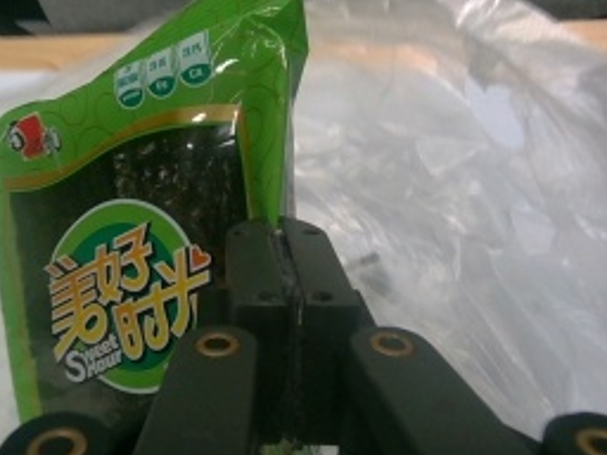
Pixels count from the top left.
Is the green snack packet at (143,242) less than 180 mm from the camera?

yes

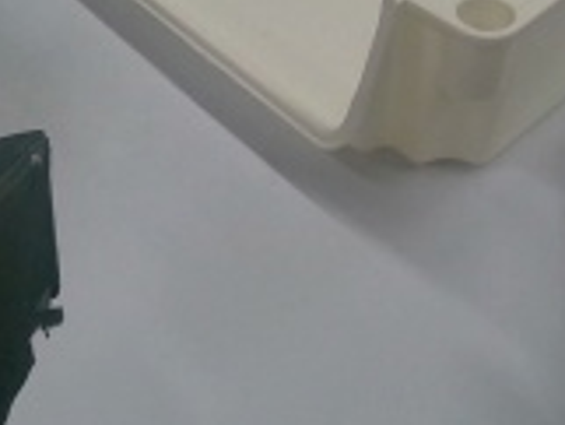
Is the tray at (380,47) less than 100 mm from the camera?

no

